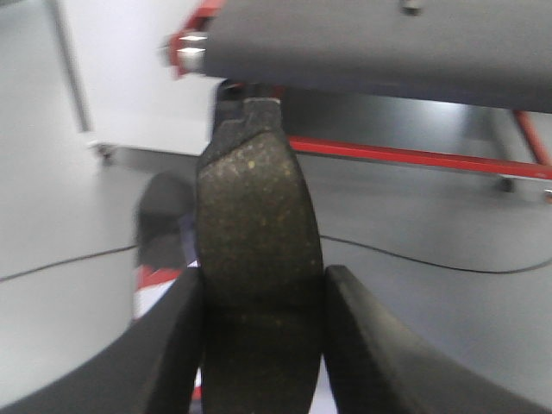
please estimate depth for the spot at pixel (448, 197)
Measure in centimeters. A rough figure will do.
171 centimeters

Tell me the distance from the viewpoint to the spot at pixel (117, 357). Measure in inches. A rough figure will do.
3 inches

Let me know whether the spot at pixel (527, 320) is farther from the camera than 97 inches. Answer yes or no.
No

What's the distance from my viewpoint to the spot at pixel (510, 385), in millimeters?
1151 millimeters

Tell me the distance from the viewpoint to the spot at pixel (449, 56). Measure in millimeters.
858 millimeters

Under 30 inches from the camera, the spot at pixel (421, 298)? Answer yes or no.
No

